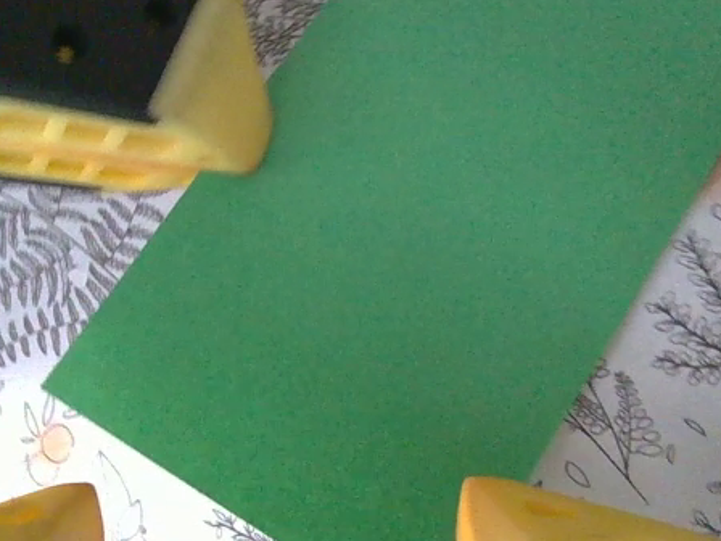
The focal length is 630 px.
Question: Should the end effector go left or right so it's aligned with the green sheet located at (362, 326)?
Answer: right

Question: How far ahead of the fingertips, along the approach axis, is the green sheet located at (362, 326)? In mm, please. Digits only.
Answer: 61

